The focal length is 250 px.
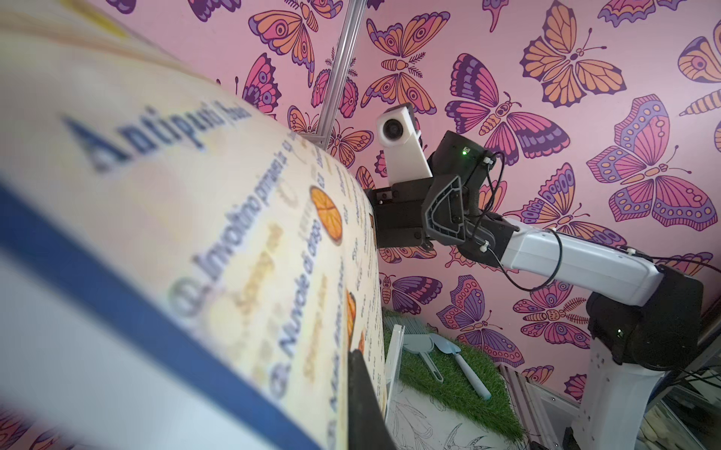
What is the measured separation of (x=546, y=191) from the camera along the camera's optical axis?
614 millimetres

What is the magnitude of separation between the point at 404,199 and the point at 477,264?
0.53 m

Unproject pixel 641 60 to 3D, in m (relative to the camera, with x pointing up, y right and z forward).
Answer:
(0.306, 0.598, 0.516)

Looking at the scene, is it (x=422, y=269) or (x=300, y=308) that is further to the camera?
(x=422, y=269)

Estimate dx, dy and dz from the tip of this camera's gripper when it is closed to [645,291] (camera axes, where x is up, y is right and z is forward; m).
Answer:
(-0.034, 0.376, 0.225)

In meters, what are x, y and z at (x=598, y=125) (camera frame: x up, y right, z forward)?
(0.196, 0.552, 0.558)

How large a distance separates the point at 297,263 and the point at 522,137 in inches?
28.26

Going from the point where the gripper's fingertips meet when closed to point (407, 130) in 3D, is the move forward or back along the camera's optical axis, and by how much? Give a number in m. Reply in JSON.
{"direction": "forward", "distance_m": 0.163}

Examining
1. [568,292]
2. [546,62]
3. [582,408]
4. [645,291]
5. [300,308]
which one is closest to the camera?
[300,308]

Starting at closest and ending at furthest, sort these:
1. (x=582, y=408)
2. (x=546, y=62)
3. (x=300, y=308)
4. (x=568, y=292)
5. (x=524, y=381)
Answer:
1. (x=300, y=308)
2. (x=582, y=408)
3. (x=546, y=62)
4. (x=568, y=292)
5. (x=524, y=381)

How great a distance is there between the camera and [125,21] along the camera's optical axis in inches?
10.60

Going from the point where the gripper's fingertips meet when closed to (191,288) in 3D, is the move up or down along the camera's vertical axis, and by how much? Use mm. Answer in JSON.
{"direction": "up", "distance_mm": 40}

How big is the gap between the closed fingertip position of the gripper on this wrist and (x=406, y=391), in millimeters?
586

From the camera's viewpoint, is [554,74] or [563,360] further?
[563,360]

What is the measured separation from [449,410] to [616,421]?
0.924 ft

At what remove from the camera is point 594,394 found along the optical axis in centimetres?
39.1

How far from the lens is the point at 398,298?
0.80m

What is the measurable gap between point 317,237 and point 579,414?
23.68 inches

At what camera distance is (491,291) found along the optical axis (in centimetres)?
70.3

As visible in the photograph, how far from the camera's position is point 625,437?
1.234ft

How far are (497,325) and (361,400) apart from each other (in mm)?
807

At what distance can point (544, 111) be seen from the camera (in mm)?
583

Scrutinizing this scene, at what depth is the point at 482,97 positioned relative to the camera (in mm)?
616

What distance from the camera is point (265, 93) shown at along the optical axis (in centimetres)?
49.6

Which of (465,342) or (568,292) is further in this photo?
(465,342)

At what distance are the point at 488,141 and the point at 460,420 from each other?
607 millimetres

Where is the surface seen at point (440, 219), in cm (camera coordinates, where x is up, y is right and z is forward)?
(0.1, 9.3, 25.6)
